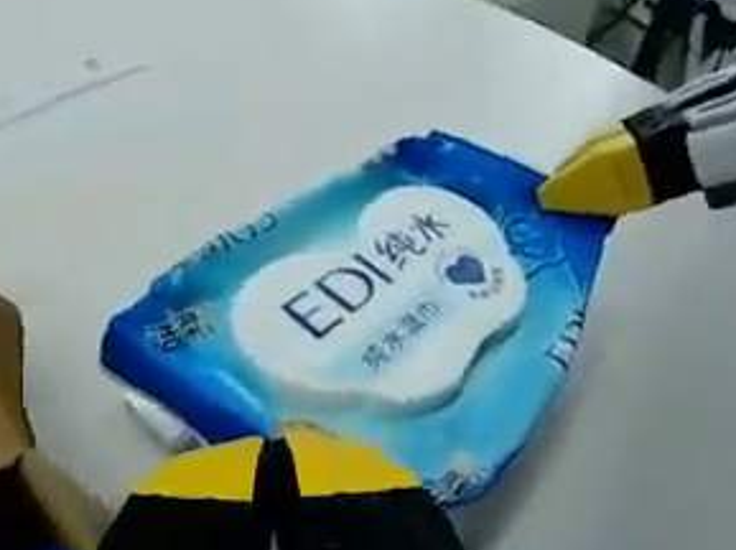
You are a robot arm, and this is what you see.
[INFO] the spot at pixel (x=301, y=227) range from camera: 18.7 cm
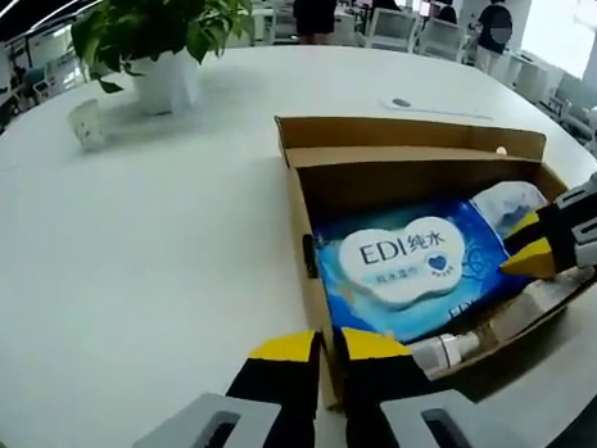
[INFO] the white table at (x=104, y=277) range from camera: 22.8 cm
